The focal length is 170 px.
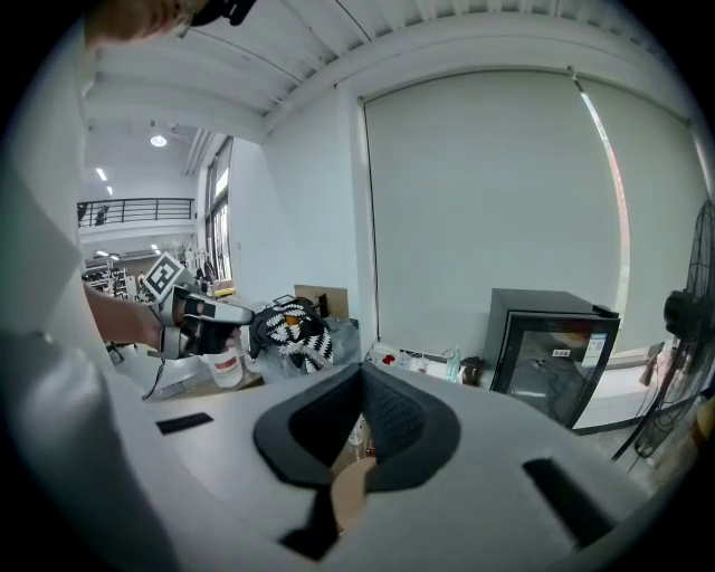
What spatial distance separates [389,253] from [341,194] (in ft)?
1.744

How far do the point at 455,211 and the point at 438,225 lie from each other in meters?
0.134

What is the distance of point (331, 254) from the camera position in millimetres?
1211

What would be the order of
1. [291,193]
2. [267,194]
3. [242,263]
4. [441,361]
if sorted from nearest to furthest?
[441,361], [291,193], [267,194], [242,263]

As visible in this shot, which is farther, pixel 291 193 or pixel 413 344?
pixel 291 193

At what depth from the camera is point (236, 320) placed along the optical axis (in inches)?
8.65

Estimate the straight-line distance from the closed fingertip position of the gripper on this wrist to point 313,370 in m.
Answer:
0.771

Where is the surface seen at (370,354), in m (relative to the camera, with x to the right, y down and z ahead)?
(0.085, 0.546, 1.242)

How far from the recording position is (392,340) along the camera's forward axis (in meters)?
1.304

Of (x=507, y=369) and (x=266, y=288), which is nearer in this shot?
(x=507, y=369)

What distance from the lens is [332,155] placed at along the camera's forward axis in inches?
42.45

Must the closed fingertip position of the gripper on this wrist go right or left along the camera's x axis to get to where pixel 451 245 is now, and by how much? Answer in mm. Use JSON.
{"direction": "right", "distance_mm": 584}

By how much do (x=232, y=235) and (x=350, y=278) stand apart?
2361mm

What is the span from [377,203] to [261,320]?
3.588 ft

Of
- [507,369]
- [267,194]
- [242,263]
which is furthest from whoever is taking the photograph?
[242,263]

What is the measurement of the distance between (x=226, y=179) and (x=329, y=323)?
14.262ft

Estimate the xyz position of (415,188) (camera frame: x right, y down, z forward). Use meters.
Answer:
(0.374, -0.644, 1.017)

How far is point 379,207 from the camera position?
1.181 metres

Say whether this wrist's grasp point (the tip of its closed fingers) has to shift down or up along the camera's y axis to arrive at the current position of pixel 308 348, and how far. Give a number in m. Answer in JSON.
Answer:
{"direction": "down", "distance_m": 0.255}

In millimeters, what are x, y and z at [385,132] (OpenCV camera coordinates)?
(204, -1165, 1031)

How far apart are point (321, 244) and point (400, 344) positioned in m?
0.999

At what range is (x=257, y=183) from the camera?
1.692 meters

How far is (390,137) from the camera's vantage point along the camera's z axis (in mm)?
1025

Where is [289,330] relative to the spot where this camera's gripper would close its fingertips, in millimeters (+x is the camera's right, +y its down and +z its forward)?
(-350, 185, 709)

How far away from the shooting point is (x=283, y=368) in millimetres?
802

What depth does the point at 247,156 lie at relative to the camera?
1811 millimetres

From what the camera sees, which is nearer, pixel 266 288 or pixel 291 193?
pixel 291 193
